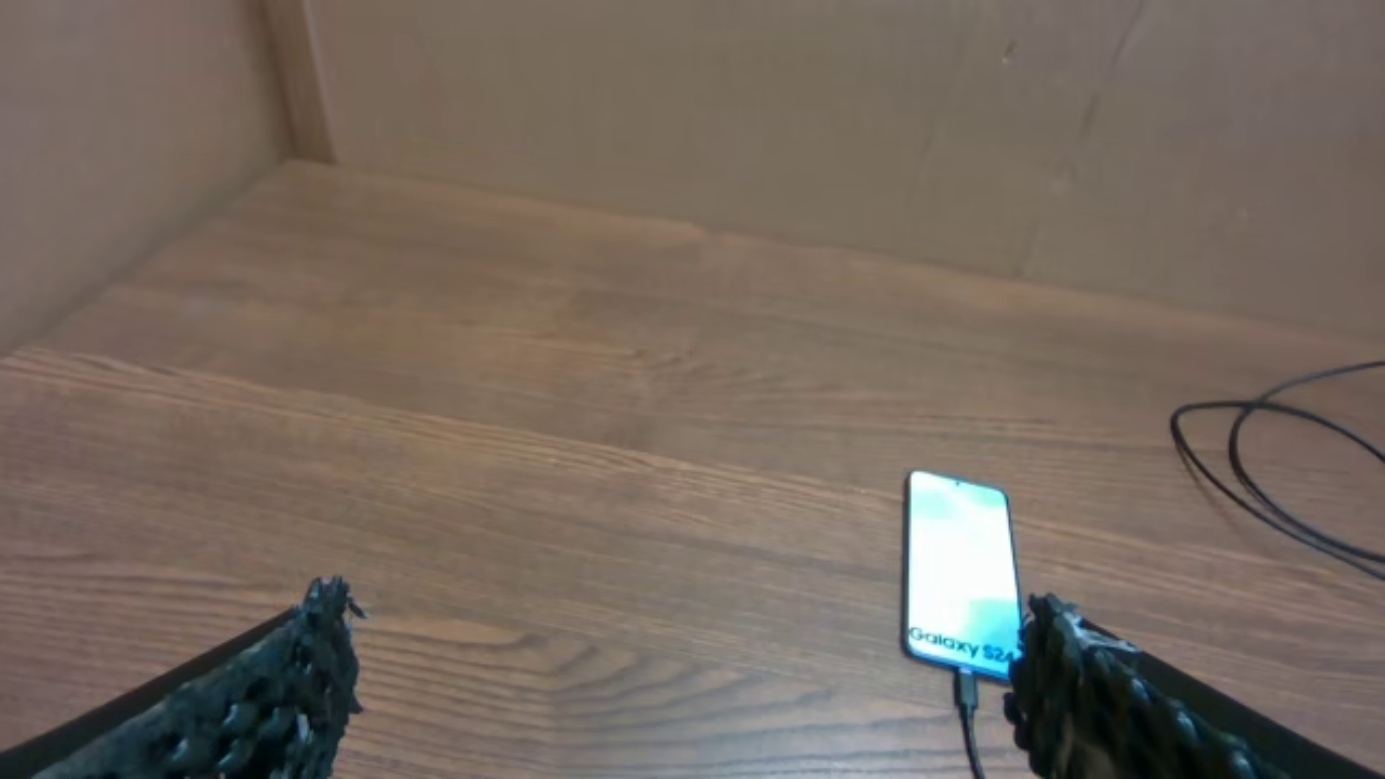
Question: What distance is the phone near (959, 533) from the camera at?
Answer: Looks like 50.0 cm.

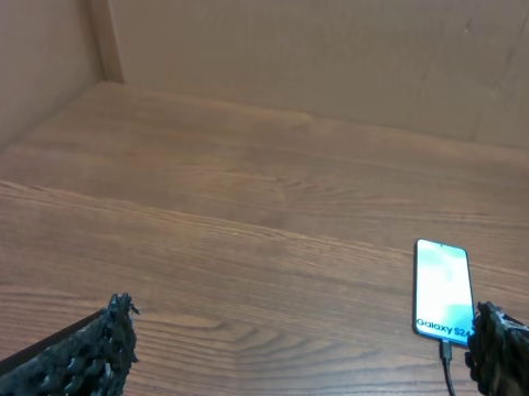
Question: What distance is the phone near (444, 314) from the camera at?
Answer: Looks like 44.9 cm.

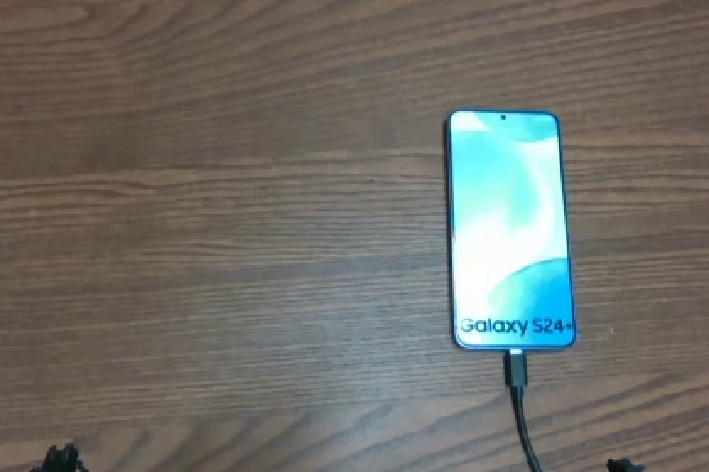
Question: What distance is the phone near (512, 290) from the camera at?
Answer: Looks like 33.9 cm.

